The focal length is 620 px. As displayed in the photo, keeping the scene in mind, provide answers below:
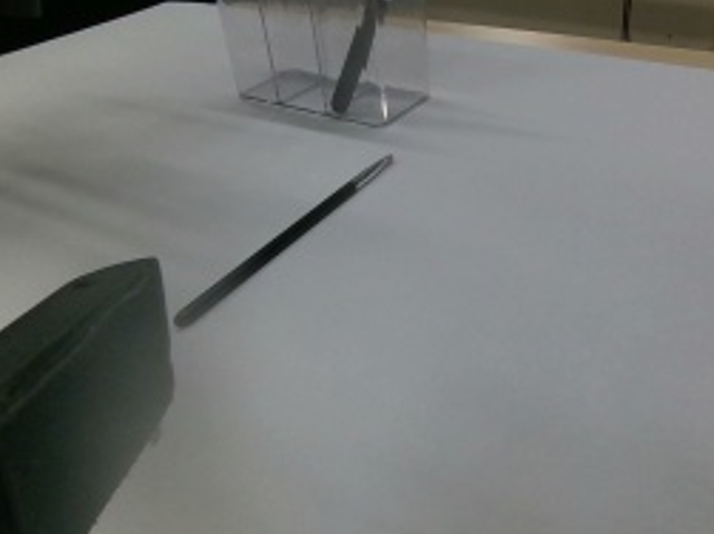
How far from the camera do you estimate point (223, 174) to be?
13.49 inches

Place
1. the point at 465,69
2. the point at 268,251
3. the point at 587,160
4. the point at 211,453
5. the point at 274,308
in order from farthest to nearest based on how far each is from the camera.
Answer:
the point at 465,69
the point at 587,160
the point at 268,251
the point at 274,308
the point at 211,453

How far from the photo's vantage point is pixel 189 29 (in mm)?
595

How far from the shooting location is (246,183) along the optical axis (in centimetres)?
33.4

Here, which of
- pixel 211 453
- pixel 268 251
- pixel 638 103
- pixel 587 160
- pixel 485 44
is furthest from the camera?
pixel 485 44

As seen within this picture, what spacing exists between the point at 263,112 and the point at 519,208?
20.0cm

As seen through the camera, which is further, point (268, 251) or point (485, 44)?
point (485, 44)

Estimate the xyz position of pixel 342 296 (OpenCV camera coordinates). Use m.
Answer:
(-0.005, 0.012, 0.248)

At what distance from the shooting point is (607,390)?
0.633 ft

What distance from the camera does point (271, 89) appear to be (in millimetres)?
408

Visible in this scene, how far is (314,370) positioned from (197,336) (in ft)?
0.166

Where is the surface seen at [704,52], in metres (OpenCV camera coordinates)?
(0.287, -0.177, 0.477)

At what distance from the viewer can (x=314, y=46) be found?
0.362 m

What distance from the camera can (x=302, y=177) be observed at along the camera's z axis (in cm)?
33.1

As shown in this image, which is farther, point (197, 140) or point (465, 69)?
point (465, 69)

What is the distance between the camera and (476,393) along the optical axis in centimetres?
20.0

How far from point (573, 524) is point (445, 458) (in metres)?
0.039

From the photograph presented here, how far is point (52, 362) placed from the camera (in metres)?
0.067

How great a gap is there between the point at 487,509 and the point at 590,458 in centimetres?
3.4

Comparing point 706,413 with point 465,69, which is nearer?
point 706,413

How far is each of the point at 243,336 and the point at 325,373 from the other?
39 mm

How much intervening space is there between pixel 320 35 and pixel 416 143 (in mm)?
85

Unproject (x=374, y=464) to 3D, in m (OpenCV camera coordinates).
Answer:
(0.006, 0.058, 0.185)
